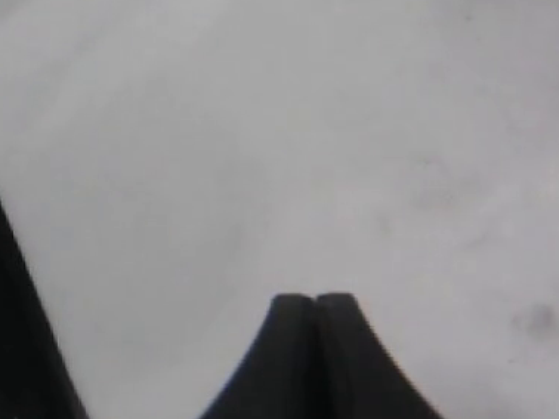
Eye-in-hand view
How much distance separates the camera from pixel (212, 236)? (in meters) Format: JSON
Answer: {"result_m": 0.229}
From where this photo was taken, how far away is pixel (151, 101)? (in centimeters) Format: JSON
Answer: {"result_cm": 25.4}
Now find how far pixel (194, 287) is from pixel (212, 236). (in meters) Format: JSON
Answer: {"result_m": 0.017}
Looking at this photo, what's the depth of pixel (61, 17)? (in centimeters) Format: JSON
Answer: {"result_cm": 28.4}
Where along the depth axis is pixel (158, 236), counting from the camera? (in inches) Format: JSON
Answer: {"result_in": 9.3}
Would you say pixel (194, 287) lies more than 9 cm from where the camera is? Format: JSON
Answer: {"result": true}
